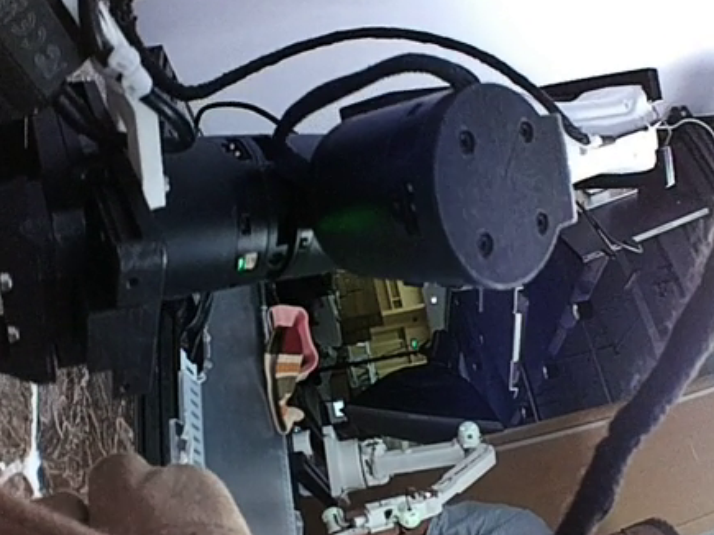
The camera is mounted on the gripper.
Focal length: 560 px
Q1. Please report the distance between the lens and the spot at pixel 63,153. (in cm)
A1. About 14.1cm from the camera.

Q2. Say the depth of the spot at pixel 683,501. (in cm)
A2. Around 216.6cm.

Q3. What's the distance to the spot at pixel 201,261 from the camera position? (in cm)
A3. It's about 17.2cm away.

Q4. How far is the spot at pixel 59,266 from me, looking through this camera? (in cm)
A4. The depth is 13.0cm.

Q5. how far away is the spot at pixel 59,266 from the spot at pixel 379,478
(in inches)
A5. The distance is about 41.9in.

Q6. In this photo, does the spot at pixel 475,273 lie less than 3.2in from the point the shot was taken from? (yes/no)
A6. no

